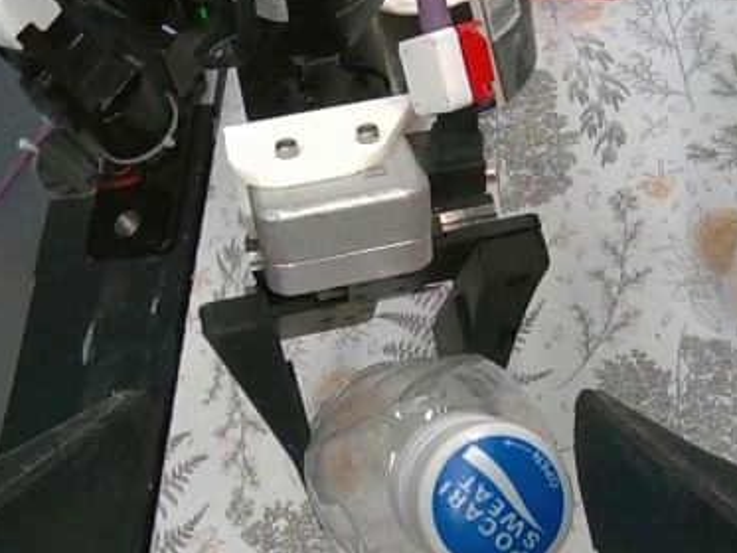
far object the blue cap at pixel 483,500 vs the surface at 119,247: surface at 119,247
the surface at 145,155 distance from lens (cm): 56.0
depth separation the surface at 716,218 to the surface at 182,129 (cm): 13.0
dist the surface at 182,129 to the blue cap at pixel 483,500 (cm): 49.0
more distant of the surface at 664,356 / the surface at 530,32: surface at 530,32
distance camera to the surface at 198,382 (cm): 48.9
